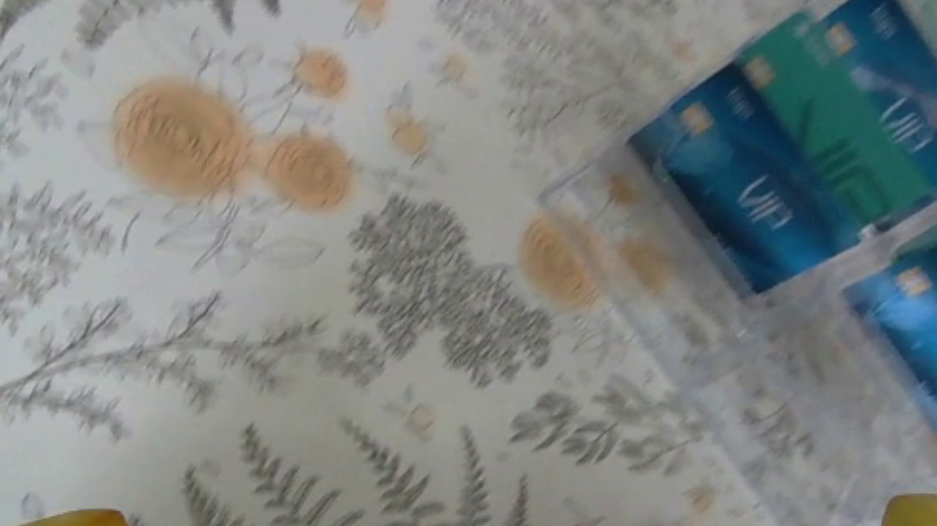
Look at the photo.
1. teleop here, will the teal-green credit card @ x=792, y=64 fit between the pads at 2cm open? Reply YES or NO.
NO
